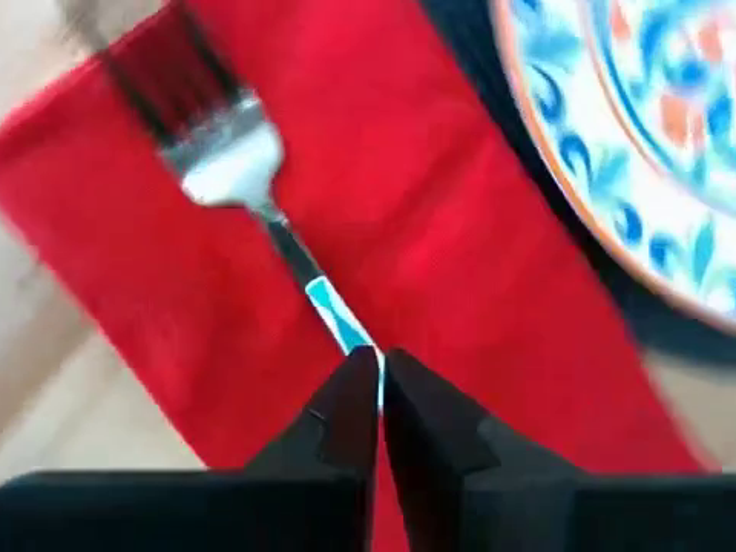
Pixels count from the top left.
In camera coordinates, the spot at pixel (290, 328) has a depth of 13.9 centimetres.
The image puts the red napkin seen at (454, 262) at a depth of 14.2 centimetres.
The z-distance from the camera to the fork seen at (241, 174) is 13.1 centimetres.
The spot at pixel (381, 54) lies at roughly 13.3 centimetres from the camera.
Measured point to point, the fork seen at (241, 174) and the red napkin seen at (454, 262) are 6.4 centimetres apart.
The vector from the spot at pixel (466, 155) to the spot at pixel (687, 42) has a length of 6.7 centimetres.
